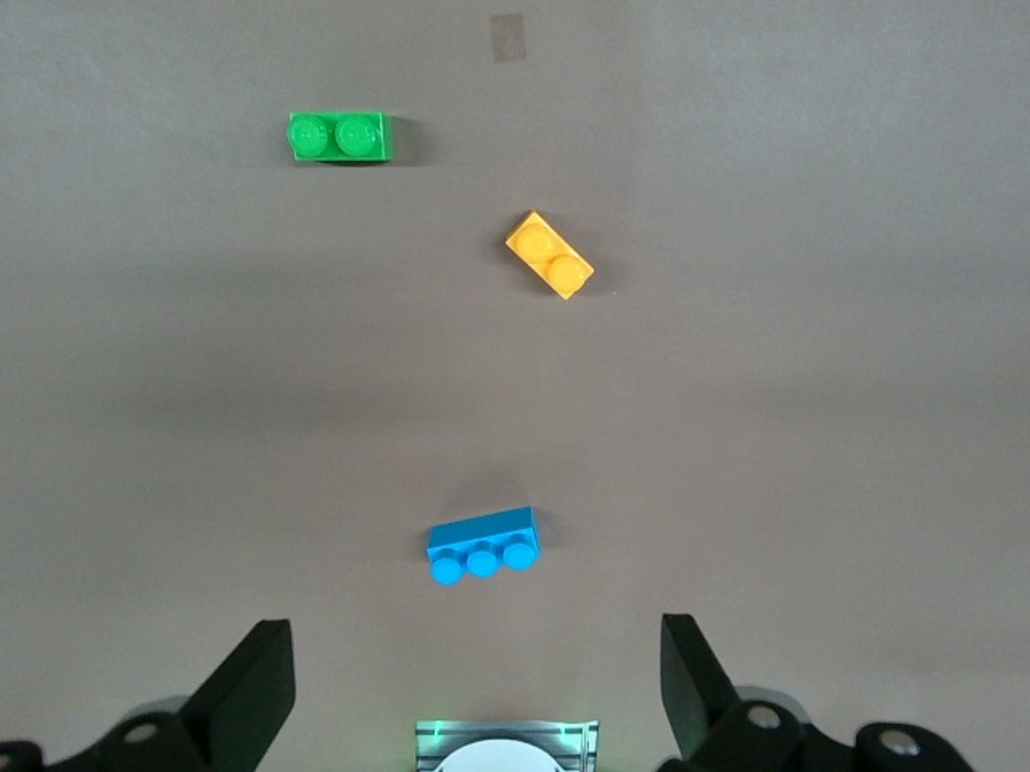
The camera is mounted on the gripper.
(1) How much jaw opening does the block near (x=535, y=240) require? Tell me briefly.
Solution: roughly 1.1 in
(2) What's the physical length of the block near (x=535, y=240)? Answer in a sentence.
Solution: I'd put the block near (x=535, y=240) at 2.4 in.
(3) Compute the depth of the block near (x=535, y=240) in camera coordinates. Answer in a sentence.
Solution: It's about 17.6 in away.
